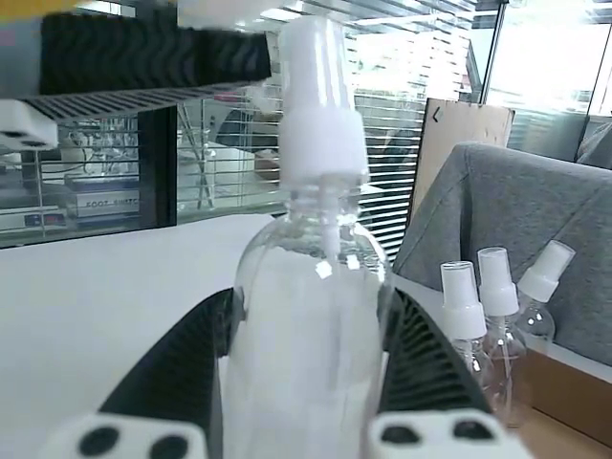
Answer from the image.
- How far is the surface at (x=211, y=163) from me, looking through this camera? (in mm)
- 891 millimetres
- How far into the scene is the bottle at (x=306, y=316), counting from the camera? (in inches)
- 4.3 inches
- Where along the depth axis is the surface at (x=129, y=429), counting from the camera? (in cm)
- 7.2 centimetres
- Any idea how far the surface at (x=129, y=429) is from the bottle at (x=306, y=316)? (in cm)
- 4.8 centimetres
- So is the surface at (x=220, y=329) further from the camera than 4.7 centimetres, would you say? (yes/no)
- yes
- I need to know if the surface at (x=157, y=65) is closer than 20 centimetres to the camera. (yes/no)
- yes
